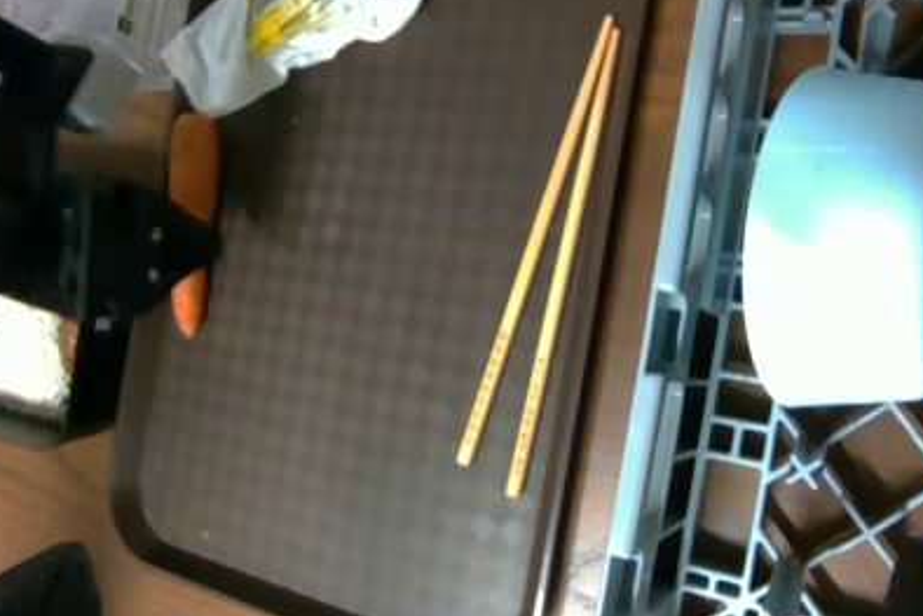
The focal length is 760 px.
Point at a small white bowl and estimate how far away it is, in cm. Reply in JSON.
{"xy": [870, 226], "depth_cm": 20.9}
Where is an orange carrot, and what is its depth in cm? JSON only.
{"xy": [193, 134], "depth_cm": 46.0}
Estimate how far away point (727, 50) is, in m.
0.295
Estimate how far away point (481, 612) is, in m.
0.391
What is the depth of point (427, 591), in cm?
40.4
